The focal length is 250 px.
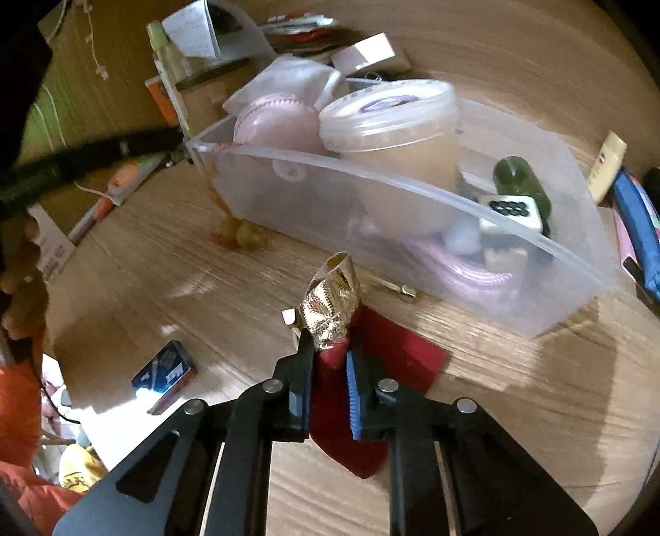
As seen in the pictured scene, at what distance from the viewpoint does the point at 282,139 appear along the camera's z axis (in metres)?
0.12

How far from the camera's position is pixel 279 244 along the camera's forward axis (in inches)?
7.01

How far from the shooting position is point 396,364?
4.70 inches

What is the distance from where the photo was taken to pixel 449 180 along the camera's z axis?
10.1 cm

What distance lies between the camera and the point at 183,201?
23.1 cm

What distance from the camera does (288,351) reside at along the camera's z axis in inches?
5.24

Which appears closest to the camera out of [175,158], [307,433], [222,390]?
[307,433]

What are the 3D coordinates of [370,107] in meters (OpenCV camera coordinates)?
(0.020, -0.076, 0.096)

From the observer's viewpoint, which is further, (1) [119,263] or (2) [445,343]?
(1) [119,263]

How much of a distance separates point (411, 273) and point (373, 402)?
3.48 inches

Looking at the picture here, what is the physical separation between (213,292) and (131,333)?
0.08 m

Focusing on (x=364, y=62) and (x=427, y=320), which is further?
(x=364, y=62)

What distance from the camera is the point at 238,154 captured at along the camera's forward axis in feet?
0.42

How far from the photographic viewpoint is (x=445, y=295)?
13.9 centimetres

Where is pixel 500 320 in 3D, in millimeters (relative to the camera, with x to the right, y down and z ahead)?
(104, 28, 125)

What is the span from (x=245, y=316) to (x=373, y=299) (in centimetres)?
7.7

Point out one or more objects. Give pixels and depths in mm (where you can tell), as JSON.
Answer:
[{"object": "counter", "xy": [516, 392], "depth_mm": 101}, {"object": "clear bin", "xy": [413, 231]}, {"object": "red-and-gold pouch", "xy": [330, 305], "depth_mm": 103}]

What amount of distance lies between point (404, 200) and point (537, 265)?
0.219 ft
